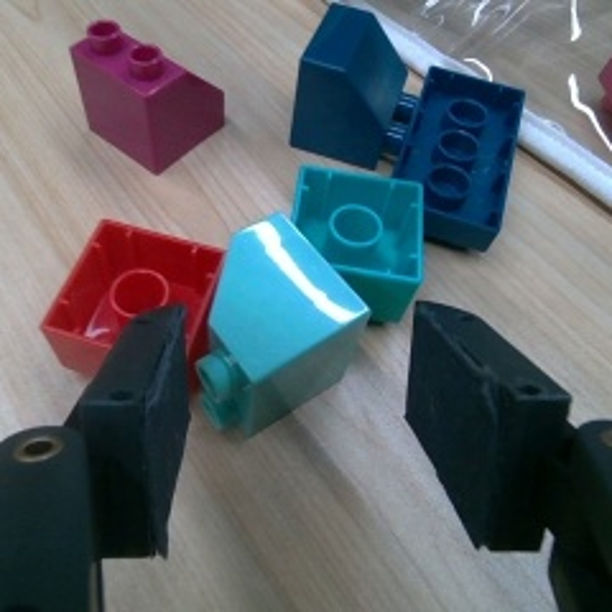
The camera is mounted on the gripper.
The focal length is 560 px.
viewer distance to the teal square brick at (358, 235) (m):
0.140
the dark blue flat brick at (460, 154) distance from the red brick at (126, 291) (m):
0.110
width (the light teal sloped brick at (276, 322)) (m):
0.036
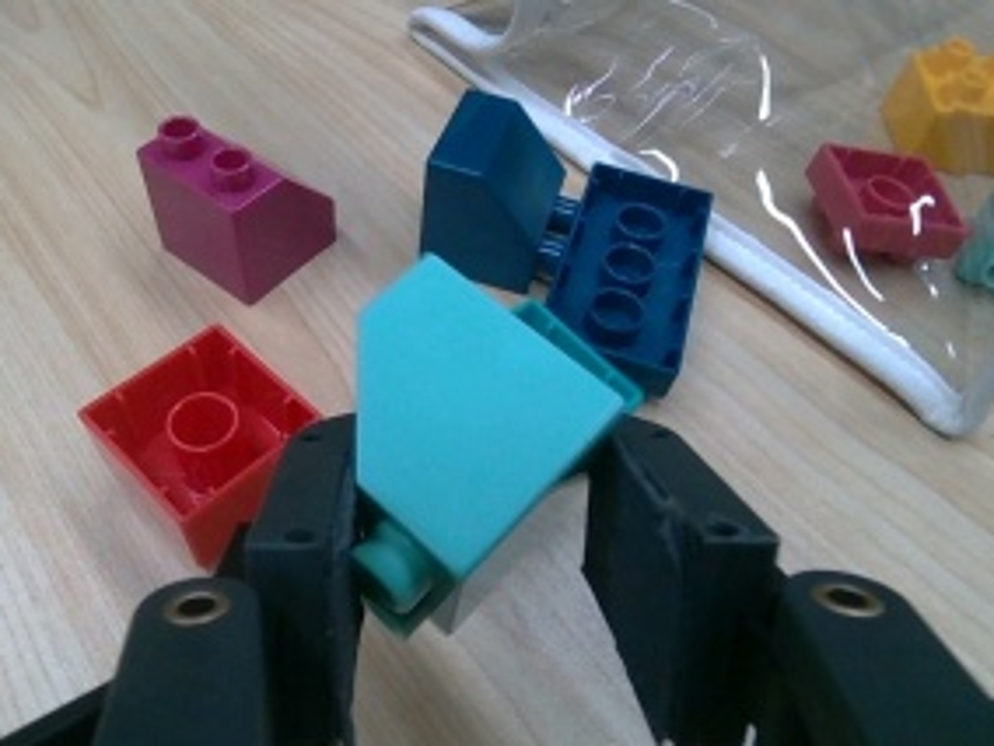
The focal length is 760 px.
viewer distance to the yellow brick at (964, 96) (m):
0.214
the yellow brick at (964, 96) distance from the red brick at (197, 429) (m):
0.229
